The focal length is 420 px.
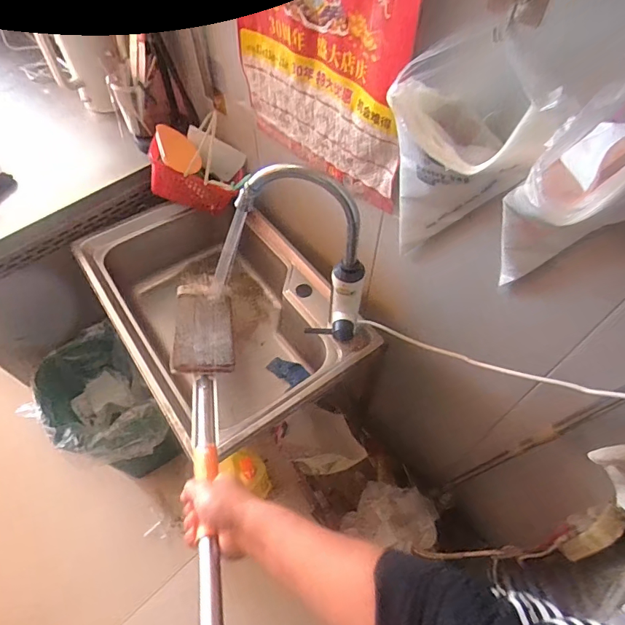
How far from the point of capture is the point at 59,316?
47.34 inches

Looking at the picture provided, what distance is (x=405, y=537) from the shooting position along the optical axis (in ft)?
3.746

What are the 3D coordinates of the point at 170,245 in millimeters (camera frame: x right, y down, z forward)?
(-386, -183, 1141)

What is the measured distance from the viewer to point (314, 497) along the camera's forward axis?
1.361 metres

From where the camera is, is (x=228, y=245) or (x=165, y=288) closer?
(x=228, y=245)

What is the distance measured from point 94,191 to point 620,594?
1.373 metres

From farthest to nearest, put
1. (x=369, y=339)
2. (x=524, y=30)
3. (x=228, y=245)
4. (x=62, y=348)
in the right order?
1. (x=62, y=348)
2. (x=369, y=339)
3. (x=228, y=245)
4. (x=524, y=30)

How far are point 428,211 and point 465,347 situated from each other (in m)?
0.318

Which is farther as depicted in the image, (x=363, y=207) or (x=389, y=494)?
(x=389, y=494)

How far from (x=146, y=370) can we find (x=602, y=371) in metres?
0.859

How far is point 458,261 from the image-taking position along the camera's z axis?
2.439ft

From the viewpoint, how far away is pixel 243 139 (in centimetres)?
105.7

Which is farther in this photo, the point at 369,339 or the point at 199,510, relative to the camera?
the point at 369,339

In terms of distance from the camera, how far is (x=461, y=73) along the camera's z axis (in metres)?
0.525

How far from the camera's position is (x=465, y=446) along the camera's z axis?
1.100 metres

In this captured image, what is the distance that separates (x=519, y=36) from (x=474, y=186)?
6.90 inches

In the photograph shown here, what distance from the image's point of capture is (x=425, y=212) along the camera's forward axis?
0.699 metres

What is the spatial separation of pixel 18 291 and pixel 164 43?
72.0cm

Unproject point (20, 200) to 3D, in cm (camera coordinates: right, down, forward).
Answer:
(-71.1, -27.3, 102.6)

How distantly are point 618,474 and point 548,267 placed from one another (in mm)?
362

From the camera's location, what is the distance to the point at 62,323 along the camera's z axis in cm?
121.6

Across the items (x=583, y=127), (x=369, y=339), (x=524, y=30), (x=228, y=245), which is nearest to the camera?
(x=583, y=127)

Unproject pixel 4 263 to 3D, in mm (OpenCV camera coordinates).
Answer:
(-746, -119, 1020)
